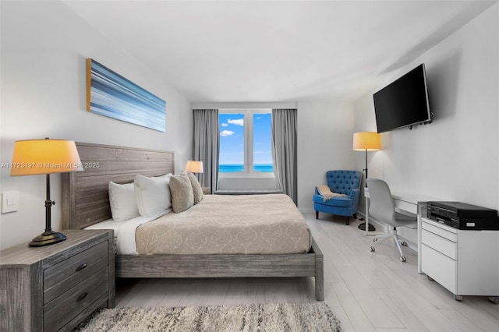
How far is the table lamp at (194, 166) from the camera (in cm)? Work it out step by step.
Edges: (184, 167), (203, 167)
Actual size ~ 34.7 cm
Apparent size = 203 - 184 = 19 px
Focal length ~ 230 px
Depth = focal length * actual size / apparent size = 230 * 34.7 / 19 = 420.1 cm
